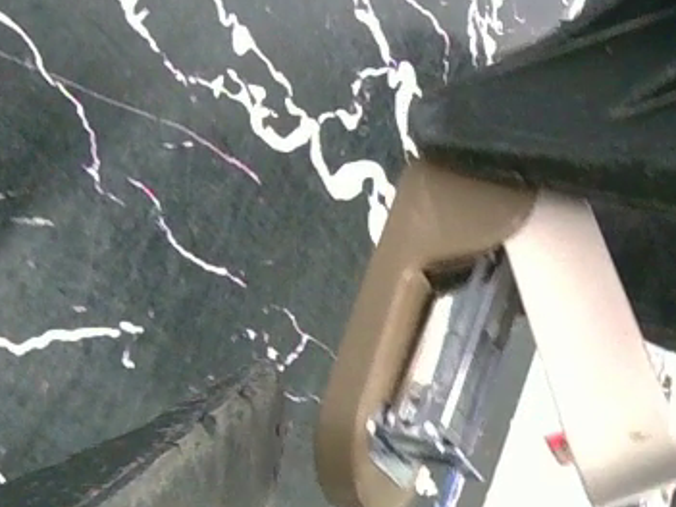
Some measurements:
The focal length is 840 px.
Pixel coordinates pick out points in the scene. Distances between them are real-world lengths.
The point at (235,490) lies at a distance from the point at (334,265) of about 17 cm.
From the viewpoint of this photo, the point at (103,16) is 19 cm away.
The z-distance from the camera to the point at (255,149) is 24 cm.
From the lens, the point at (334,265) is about 29 cm away.
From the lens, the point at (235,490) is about 12 cm away.
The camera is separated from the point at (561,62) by 14 cm.
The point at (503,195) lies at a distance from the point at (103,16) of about 10 cm.
